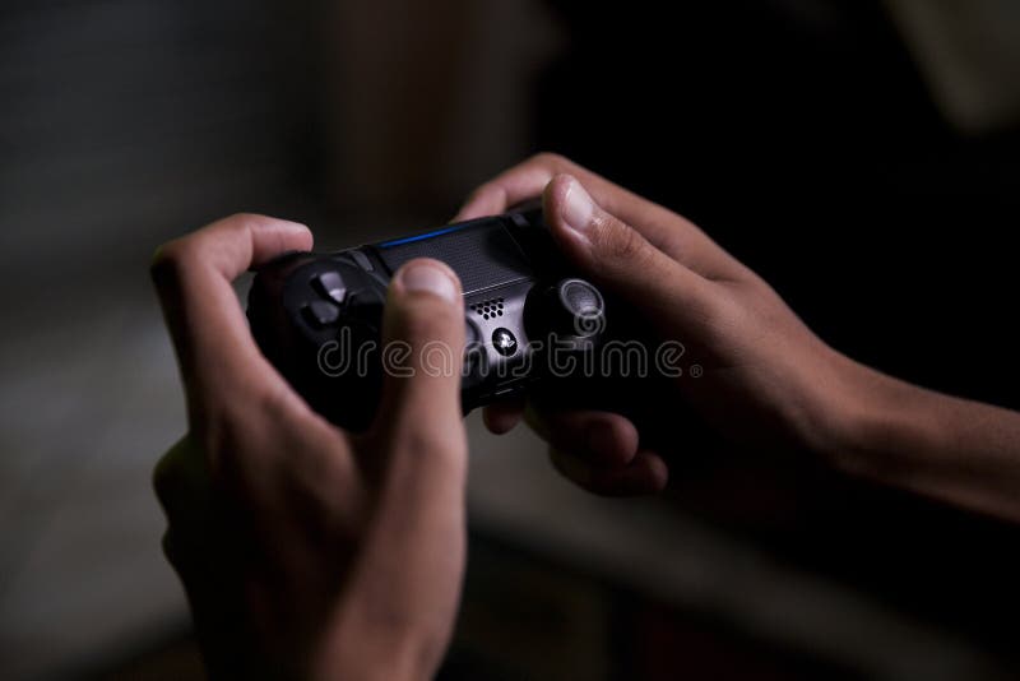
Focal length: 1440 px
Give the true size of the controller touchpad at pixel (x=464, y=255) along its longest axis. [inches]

Approx. 2.0in.

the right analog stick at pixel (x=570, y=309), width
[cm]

Approx. 1.9cm.

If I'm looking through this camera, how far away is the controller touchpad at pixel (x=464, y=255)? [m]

Approx. 0.491m.

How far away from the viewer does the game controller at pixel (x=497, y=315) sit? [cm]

Approx. 48.5cm.

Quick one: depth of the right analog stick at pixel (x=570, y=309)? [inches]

Approx. 19.0in.

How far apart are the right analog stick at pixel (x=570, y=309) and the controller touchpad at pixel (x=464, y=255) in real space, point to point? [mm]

Approx. 41mm.

